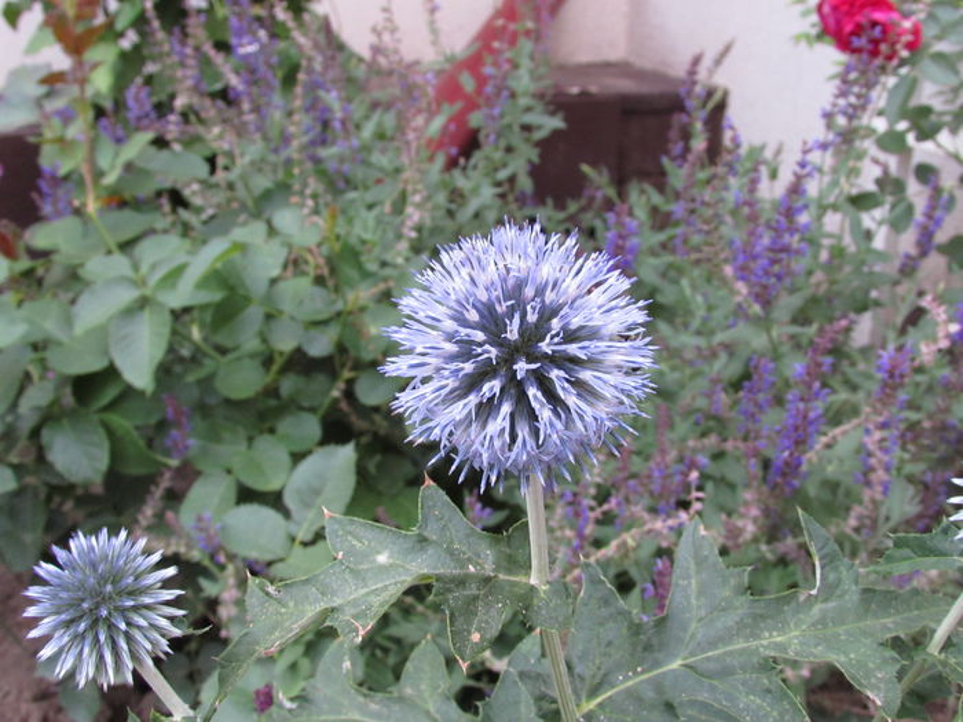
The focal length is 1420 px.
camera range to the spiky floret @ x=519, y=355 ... 25.0 cm.
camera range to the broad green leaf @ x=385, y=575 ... 24.3 cm.
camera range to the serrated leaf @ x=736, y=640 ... 25.9 cm.
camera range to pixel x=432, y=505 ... 24.7 cm.
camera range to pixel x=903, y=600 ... 25.4 cm.
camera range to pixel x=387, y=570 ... 24.4 cm.
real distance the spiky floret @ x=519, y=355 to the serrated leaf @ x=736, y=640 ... 6.6 cm.
